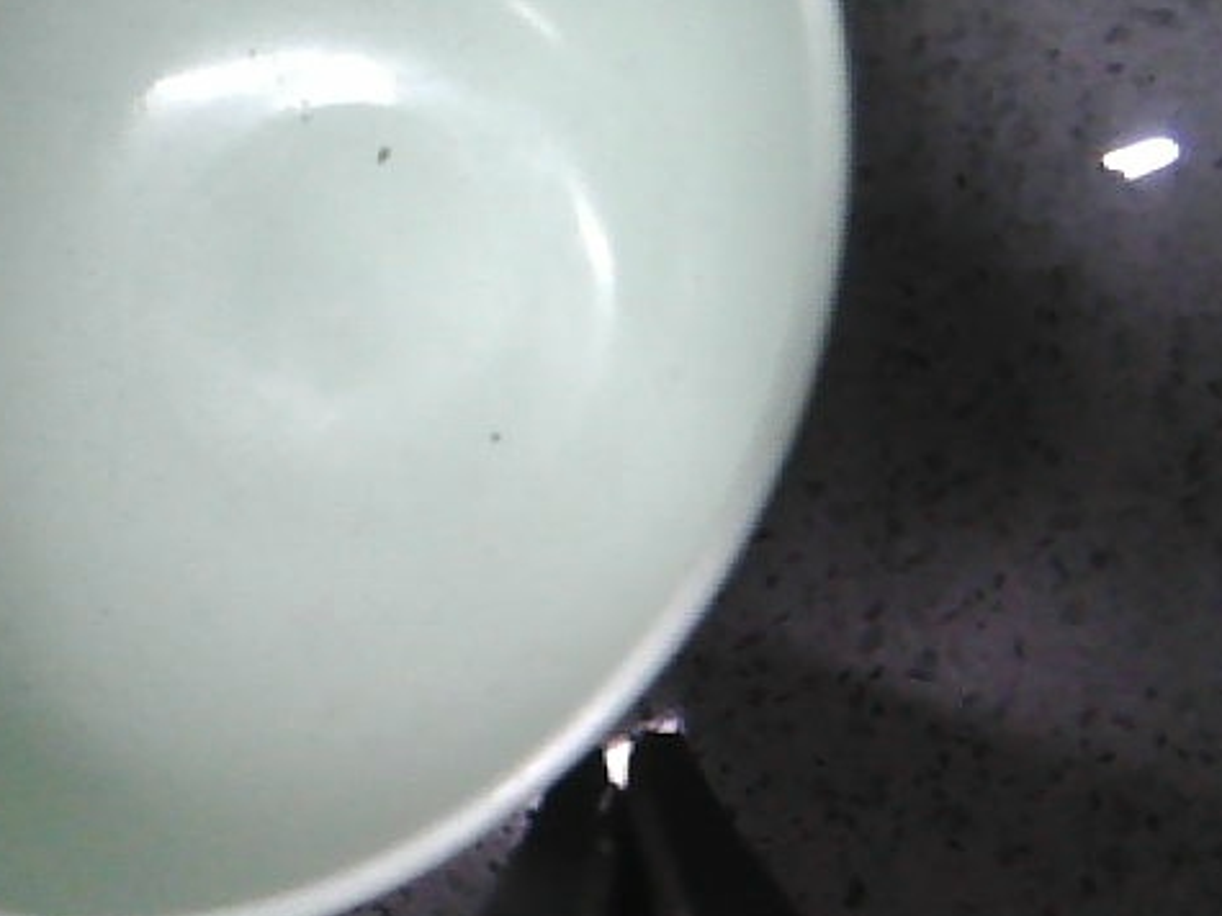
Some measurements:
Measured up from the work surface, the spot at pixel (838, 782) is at 0.0 cm.
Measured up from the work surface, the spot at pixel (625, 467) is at 1.5 cm.
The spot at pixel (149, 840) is 4.0 cm above the work surface.
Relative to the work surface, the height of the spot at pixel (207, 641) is 1.5 cm.
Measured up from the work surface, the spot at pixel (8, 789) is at 3.8 cm.
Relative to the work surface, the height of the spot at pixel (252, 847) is 4.1 cm.
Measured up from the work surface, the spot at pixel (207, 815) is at 3.6 cm.
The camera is 15.4 cm above the work surface.
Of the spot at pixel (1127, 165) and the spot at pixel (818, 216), the spot at pixel (1127, 165) is lower.
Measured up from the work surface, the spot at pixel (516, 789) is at 5.5 cm.
